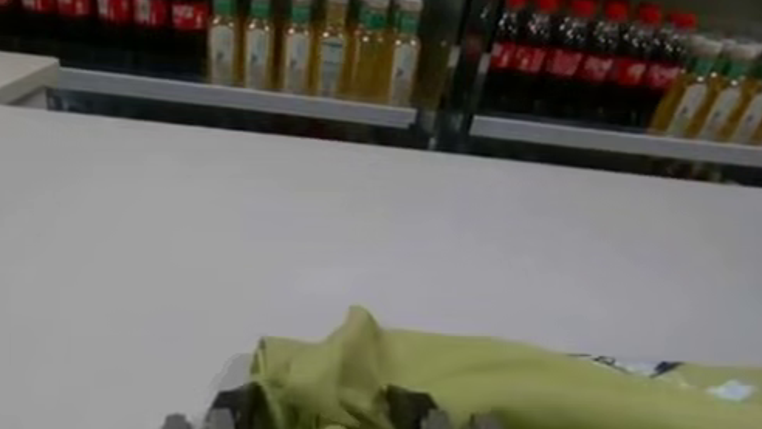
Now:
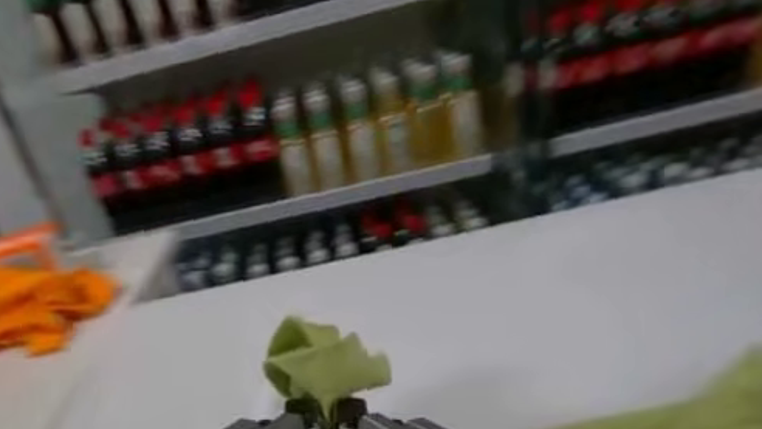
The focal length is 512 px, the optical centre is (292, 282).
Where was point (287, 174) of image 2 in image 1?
[210, 56]
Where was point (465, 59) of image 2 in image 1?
[419, 2]
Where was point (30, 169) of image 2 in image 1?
out of view
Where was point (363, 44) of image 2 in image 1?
out of view
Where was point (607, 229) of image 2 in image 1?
[494, 179]
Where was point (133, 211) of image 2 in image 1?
[22, 37]
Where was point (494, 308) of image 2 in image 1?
[362, 206]
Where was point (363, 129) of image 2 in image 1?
[300, 36]
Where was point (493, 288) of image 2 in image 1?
[368, 192]
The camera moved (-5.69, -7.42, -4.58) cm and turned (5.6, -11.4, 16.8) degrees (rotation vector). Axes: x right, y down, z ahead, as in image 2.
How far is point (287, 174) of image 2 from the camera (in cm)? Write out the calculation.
Match in image 1: (210, 56)
Lens distortion: small
With the camera's turn undone = (210, 56) rotated by (-5.6, 11.4, -16.8) degrees = (261, 134)
Disparity in y = 134 - 174 = -40 px
Pixels from centre = 134 - 282 = -148 px
Depth = (focal length · move down - pixels from centre · move ahead) / disparity = (512 · (-7.42) - (-148) · (-4.58)) / (-40) = (-3799.04 - 677.84) / (-40) = -4476.88 / (-40) = 111.9 cm
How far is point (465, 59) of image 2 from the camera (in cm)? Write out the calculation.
Match in image 1: (419, 2)
Lens distortion: small
With the camera's turn undone = (419, 2) rotated by (-5.6, 11.4, -16.8) degrees = (441, 11)
Disparity in y = 11 - 59 = -48 px
Pixels from centre = 11 - 282 = -271 px
Depth = (focal length · move down - pixels from centre · move ahead) / disparity = (512 · (-7.42) - (-271) · (-4.58)) / (-48) = (-3799.04 - 1241.18) / (-48) = -5040.22 / (-48) = 105.0 cm
